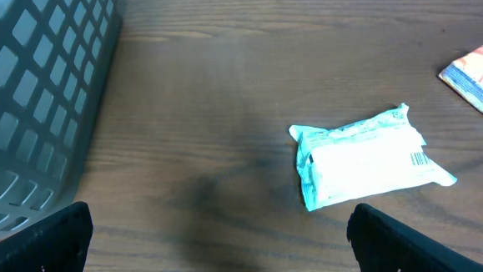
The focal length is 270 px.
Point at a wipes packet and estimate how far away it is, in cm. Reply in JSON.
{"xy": [361, 159], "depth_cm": 23.8}
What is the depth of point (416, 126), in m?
0.27
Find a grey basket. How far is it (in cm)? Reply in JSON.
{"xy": [35, 21], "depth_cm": 19.9}
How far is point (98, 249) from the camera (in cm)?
24.8
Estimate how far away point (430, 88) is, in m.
0.29
